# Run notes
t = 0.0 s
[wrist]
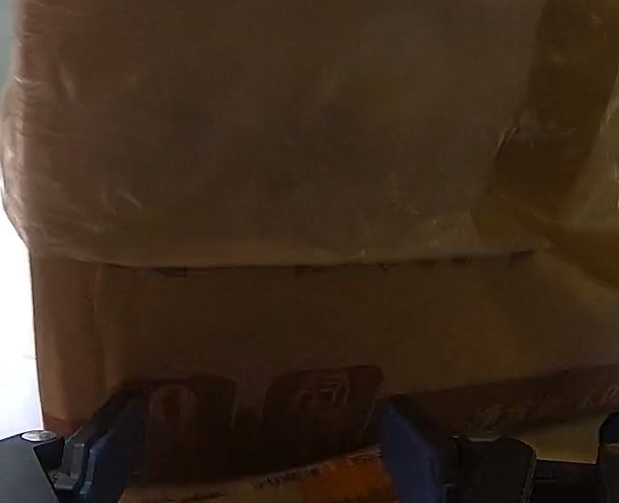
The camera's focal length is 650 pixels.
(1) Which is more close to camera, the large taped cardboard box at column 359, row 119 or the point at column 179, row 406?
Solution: The large taped cardboard box at column 359, row 119
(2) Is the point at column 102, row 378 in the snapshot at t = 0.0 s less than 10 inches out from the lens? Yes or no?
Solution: Yes
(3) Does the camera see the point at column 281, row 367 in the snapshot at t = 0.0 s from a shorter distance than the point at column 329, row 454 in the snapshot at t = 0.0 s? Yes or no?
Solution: Yes
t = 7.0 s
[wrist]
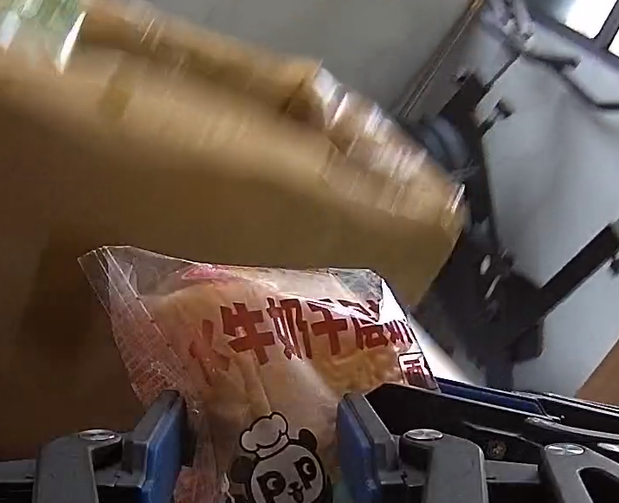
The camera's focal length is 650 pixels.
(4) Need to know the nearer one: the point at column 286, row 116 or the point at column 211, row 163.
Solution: The point at column 211, row 163
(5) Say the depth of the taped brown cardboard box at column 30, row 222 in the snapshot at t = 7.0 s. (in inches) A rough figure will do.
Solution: 8 inches
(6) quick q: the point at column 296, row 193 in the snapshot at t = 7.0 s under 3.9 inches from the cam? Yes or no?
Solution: No
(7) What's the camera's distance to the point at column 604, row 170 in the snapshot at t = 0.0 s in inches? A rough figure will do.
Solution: 6 inches
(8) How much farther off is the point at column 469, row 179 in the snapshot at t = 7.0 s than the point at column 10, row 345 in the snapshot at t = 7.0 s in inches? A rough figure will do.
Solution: 58 inches
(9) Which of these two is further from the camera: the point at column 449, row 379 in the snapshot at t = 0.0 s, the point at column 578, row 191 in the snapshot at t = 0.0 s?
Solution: The point at column 449, row 379 in the snapshot at t = 0.0 s
